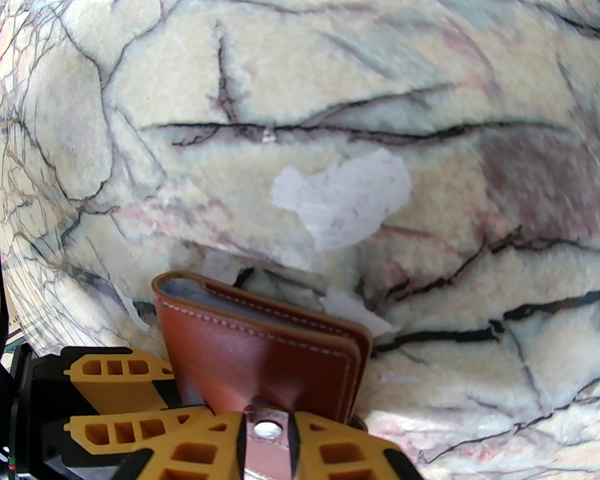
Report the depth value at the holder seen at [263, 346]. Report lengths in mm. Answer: Approximately 82mm
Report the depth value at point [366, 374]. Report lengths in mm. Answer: Approximately 91mm
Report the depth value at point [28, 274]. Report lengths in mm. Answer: Approximately 237mm
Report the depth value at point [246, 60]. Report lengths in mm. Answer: Approximately 73mm
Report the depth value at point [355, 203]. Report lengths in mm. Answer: Approximately 76mm
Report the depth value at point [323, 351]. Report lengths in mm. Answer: Approximately 75mm
